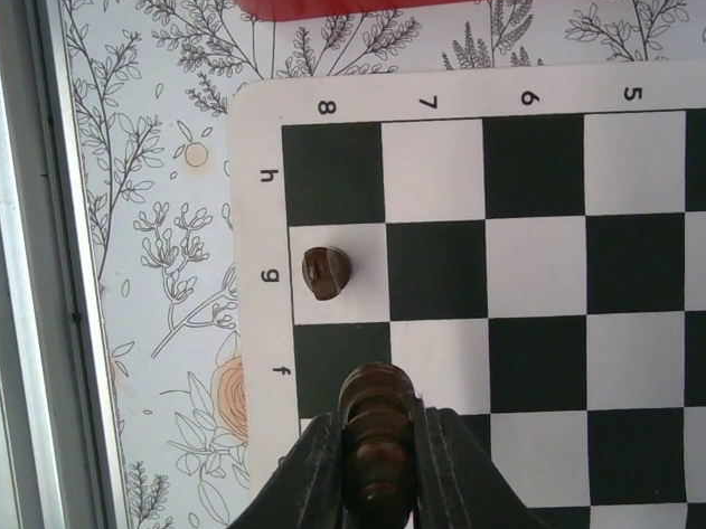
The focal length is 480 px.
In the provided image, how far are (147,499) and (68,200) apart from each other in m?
0.123

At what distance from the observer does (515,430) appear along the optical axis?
0.181 m

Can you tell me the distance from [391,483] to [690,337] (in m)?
0.155

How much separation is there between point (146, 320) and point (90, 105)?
85mm

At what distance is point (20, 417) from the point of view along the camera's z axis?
0.194 meters

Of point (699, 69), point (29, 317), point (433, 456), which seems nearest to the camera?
point (433, 456)

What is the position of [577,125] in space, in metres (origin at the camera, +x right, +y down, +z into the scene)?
(0.083, -0.051, 0.172)

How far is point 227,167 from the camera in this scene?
0.184 meters

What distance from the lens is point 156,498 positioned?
0.195m

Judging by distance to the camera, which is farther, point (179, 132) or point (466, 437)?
point (179, 132)

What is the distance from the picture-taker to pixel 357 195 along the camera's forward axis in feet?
0.591

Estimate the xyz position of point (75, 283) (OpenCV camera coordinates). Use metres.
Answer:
(-0.113, 0.008, 0.200)

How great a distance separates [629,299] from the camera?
17.5cm

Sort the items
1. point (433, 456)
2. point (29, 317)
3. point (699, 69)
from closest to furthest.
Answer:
1. point (433, 456)
2. point (699, 69)
3. point (29, 317)

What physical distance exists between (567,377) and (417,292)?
6.6 cm

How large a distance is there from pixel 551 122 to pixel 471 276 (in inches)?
2.51

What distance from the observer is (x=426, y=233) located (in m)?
0.179

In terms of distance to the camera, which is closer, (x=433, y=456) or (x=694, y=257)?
(x=433, y=456)

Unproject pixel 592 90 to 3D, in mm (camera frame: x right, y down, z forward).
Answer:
(87, -64, 170)

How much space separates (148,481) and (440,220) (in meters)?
0.155

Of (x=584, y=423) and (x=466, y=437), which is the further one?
(x=584, y=423)

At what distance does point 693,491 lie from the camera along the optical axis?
0.580ft

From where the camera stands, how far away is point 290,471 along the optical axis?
0.226 ft
